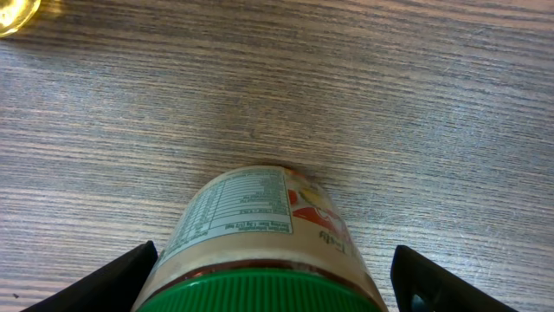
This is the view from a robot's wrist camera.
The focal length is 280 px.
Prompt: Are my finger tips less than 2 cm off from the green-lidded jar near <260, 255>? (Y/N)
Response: N

